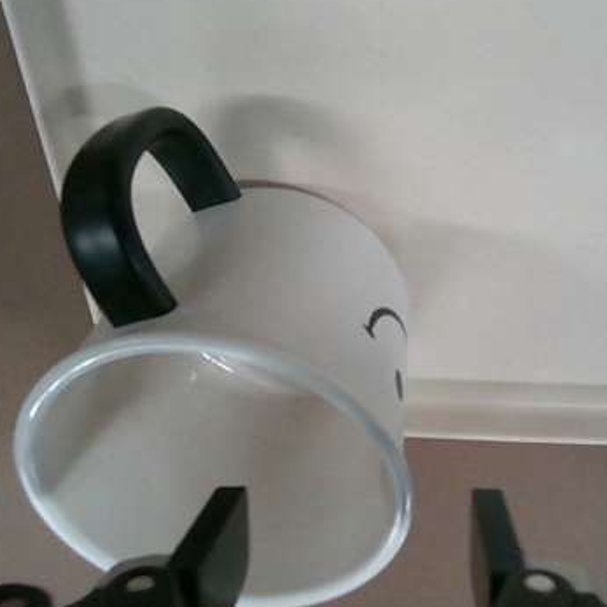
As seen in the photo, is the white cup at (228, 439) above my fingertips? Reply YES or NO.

YES

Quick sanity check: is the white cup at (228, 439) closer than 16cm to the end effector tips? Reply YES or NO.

YES

